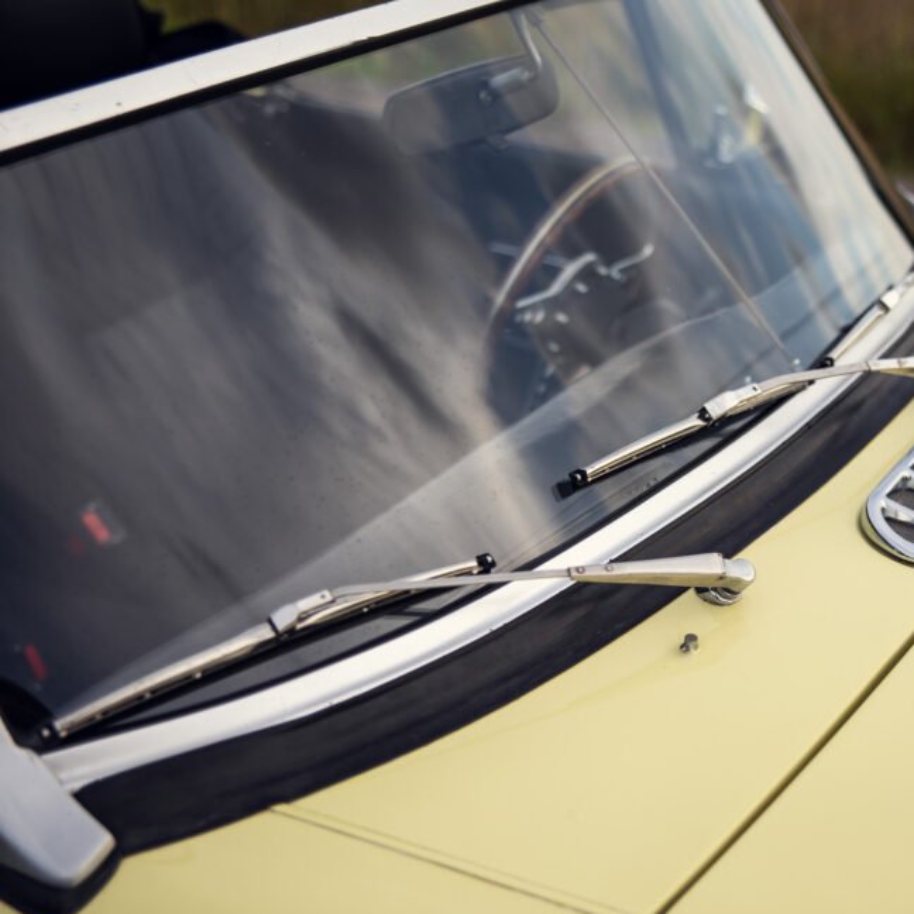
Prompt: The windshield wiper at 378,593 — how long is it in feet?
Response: In real life, the windshield wiper at 378,593 is about 1.5 ft long.

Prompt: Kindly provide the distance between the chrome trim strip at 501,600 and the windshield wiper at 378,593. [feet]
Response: The direct distance between the chrome trim strip at 501,600 and the windshield wiper at 378,593 works out to 0.3 ft.

